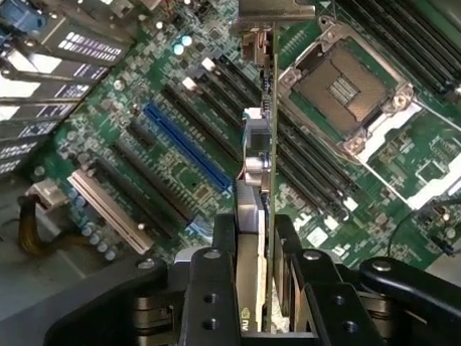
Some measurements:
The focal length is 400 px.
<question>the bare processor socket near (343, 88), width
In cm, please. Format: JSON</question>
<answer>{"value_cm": 8.5}</answer>
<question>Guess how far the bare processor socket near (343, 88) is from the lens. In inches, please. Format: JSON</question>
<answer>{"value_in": 11.8}</answer>
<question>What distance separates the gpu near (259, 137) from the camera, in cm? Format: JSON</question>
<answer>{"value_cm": 15.4}</answer>
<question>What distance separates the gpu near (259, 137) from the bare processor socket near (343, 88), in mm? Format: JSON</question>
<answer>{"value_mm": 169}</answer>
